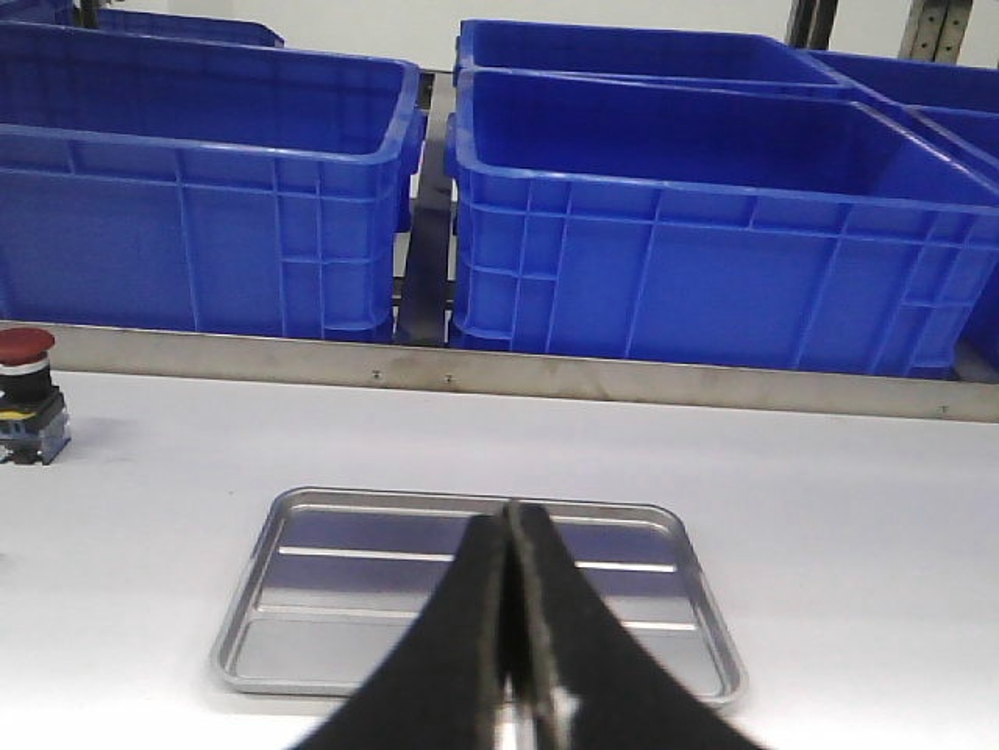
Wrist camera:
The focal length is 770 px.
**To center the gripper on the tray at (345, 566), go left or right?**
left

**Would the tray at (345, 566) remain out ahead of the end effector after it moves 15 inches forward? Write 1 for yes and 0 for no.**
0

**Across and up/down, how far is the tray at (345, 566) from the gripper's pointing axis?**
left by 3.3 inches; down by 6.9 inches

